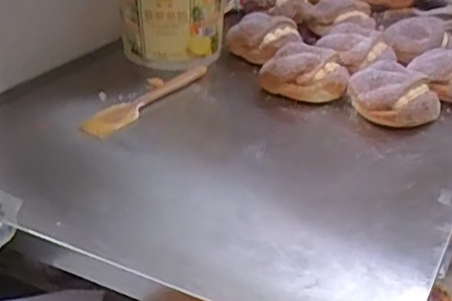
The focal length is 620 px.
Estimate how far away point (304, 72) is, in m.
0.99
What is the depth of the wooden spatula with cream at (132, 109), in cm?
96.4
